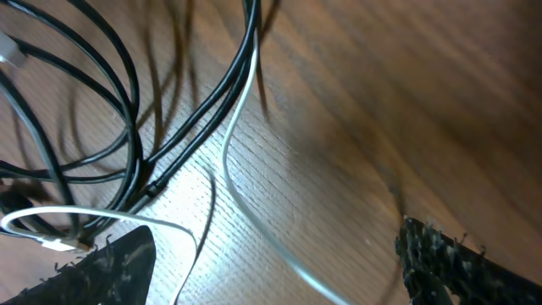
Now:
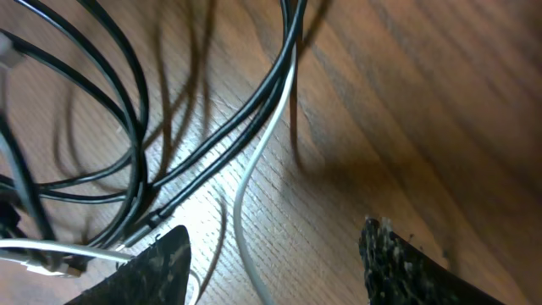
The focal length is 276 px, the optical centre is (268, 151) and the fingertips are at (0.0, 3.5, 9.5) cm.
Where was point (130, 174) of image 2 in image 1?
[128, 152]
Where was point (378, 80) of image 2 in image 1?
[325, 53]
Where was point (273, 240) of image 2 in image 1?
[253, 196]
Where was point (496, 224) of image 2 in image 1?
[426, 161]
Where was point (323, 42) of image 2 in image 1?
[279, 26]
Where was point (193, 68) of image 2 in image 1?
[177, 58]
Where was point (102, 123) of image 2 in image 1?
[99, 112]
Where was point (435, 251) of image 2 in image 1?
[383, 187]
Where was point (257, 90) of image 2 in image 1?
[228, 70]
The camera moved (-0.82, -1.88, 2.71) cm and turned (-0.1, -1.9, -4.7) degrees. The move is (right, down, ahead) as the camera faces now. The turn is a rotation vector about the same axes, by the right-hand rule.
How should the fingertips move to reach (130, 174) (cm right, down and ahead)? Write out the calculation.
Same point in image 1: (128, 152)
Lens distortion: small
Without the rotation = (128, 152) rotated by (0.1, 1.9, 4.7) degrees = (140, 141)
Shift in y = 141 - 174 = -33 px
Pixels from centre = 141 - 151 = -10 px
Depth = (focal length * move down - pixels from centre * move ahead) / shift = (276 * (-1.88) - (-10) * 2.71) / (-33) = (-518.88 - (-27.1)) / (-33) = -491.78 / (-33) = 14.9 cm
Right of the camera = (x - centre x) * depth / focal length = (130 - 268) * 14.9 / 276 = -7.5 cm
Down from the camera = (y - centre y) * depth / focal length = (174 - 151) * 14.9 / 276 = 1.2 cm
Offset = (right, down, depth) - fingertips = (-7.5, 1.2, 14.9) - (0.0, 3.5, 9.5) = (-7.5, -2.3, 5.4) cm
Between the fingers? no
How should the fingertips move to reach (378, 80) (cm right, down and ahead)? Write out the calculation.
Same point in image 1: (325, 53)
Lens distortion: small
Without the rotation = (325, 53) rotated by (0.1, 1.9, 4.7) degrees = (343, 57)
Shift in x = 343 - 378 = -35 px
Pixels from centre = 343 - 268 = 75 px
Depth = (focal length * move right - pixels from centre * move ahead) / shift = (276 * (-0.82) - 75 * 2.71) / (-35) = (-226.32 - 203.25) / (-35) = -429.57 / (-35) = 12.3 cm
Right of the camera = (x - centre x) * depth / focal length = (378 - 268) * 12.3 / 276 = 4.9 cm
Down from the camera = (y - centre y) * depth / focal length = (80 - 151) * 12.3 / 276 = -3.2 cm
Offset = (right, down, depth) - fingertips = (4.9, -3.2, 12.3) - (0.0, 3.5, 9.5) = (4.9, -6.7, 2.8) cm
Between the fingers? no
